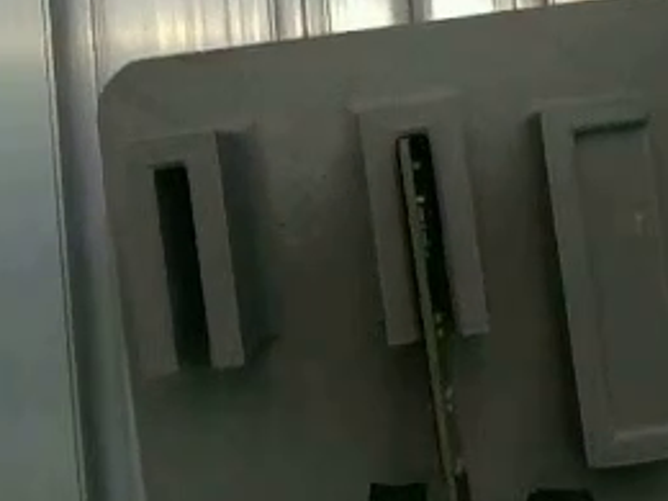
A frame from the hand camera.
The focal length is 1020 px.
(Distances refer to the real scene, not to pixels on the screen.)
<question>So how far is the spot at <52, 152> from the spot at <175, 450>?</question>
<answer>56 millimetres.</answer>
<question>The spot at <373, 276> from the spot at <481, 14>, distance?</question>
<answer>50 millimetres.</answer>
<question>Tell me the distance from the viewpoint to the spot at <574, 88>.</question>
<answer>166 millimetres.</answer>
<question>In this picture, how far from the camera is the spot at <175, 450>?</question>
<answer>178 millimetres.</answer>
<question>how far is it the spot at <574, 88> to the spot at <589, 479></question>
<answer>65 millimetres.</answer>
